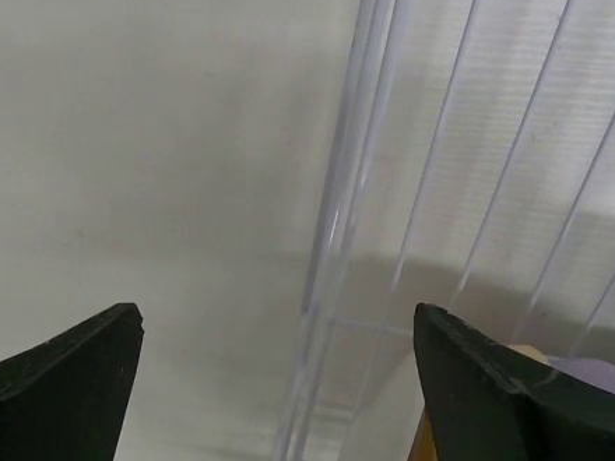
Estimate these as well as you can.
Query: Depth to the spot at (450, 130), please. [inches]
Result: Roughly 9.1in.
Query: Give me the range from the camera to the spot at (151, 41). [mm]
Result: Looks like 225mm.
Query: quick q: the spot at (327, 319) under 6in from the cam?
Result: Nope.
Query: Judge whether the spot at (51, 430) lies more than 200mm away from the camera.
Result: Nope.
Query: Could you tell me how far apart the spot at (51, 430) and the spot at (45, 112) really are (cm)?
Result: Around 18.7cm.
